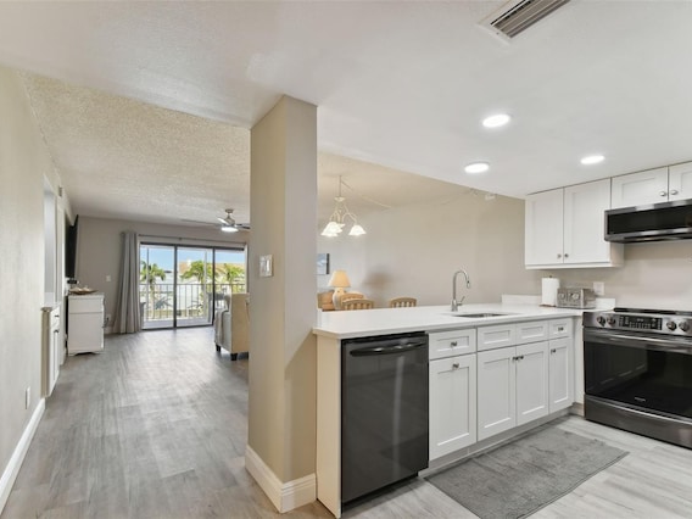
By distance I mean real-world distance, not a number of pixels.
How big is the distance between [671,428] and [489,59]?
2.97 metres

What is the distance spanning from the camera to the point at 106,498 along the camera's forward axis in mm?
1922

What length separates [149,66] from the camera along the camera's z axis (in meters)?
1.64

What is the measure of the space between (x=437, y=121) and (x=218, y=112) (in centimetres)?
135

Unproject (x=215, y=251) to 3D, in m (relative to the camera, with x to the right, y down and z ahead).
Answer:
(-3.36, -0.20, 9.09)

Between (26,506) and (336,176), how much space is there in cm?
371

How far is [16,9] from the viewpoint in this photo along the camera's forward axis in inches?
51.3

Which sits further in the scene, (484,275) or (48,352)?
(484,275)

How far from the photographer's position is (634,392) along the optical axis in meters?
2.86

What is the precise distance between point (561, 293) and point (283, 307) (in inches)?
123

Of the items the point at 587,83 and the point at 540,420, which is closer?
the point at 587,83

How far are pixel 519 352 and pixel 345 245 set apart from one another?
17.5 feet

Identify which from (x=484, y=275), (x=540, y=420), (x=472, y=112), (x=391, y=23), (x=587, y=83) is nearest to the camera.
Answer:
(x=391, y=23)

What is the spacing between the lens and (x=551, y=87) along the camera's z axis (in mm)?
1850

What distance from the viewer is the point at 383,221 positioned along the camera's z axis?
6.66m

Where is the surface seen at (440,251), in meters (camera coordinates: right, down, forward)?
(1.43, -0.12, 5.43)

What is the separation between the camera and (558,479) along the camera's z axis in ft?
7.16

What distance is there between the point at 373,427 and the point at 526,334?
156 cm

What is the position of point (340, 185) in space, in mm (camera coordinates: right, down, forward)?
(-76, -989, 4769)

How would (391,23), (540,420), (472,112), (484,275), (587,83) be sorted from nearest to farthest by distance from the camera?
(391,23)
(587,83)
(472,112)
(540,420)
(484,275)

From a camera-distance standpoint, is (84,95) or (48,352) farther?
(48,352)

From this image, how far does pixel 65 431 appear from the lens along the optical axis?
2.74 m

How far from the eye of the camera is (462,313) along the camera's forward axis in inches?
118
